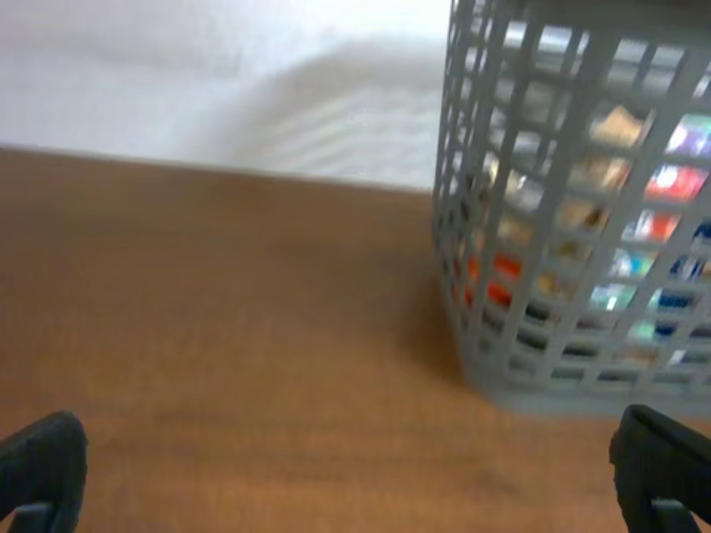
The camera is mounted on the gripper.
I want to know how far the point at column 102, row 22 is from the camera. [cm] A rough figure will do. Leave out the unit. 53
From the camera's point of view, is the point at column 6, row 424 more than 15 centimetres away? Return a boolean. True
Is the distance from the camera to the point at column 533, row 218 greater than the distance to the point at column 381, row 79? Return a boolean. False
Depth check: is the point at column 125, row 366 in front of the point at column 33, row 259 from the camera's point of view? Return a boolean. True
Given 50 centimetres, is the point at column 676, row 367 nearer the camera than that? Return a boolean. True
